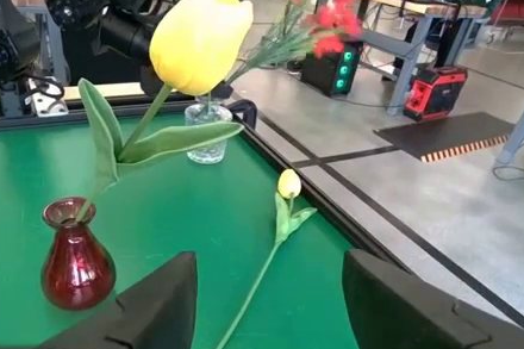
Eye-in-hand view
Can you tell me the distance from the gripper's fingers to the red vase at (78, 255)? A rough figure will do.
Answer: About 28cm from the red vase at (78, 255).
What would it take, sideways and vertically, for the arm to point at the yellow tulip at (201, 41)? A rough figure will do.
Answer: Shift 2cm left and 6cm up.
What is the forward (approach-axis) distance from the jaw tips to the yellow tulip at (201, 41)? A rough figure will do.
Answer: Close to 7cm.
